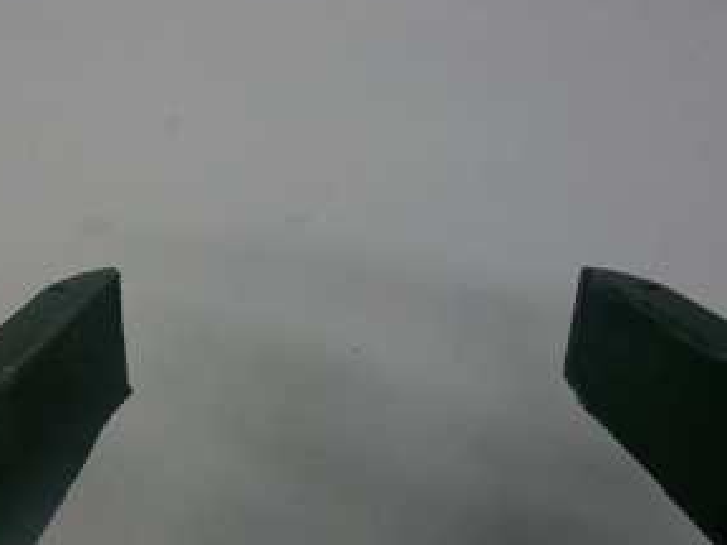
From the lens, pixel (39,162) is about 16.4 cm away.
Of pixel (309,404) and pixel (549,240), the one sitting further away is pixel (549,240).
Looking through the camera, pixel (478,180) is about 15.9 cm away.
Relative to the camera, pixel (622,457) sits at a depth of 11.9 cm.
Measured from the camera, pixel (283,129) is 17.1 cm away.
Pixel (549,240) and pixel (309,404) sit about 7.4 cm from each other.
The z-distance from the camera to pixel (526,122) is 17.0 cm.
